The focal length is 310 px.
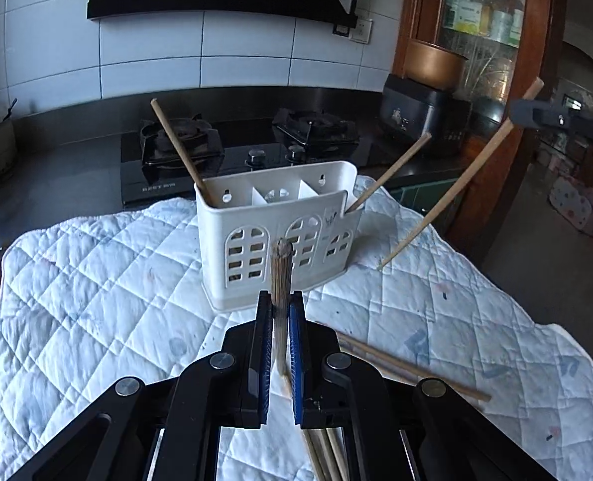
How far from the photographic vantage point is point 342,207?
1.097 feet

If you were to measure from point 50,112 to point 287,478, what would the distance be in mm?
1036

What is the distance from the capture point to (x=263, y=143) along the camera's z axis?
839 millimetres

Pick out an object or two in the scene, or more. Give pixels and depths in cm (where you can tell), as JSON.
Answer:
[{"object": "quilted cloth", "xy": [90, 279], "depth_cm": 34.3}, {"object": "chopstick", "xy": [282, 284]}]

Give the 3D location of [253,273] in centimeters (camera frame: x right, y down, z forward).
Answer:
(-4.7, 3.6, 33.1)

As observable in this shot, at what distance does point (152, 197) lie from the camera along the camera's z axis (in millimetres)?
550

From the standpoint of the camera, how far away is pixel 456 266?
46.3 cm

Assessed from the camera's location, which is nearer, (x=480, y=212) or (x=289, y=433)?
(x=289, y=433)

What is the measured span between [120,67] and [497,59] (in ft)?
4.33

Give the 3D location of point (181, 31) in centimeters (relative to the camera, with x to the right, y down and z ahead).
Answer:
(-35.0, -64.3, 73.6)

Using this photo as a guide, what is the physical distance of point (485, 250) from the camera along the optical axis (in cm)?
123.5

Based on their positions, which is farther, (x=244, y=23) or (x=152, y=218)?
(x=244, y=23)

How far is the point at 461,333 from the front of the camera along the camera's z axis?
0.36 meters

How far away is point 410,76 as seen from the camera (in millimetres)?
902

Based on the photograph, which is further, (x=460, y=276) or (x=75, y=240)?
(x=460, y=276)

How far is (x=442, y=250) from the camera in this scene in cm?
50.0

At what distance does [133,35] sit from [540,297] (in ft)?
8.28

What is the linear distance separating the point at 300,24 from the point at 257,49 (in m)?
0.19
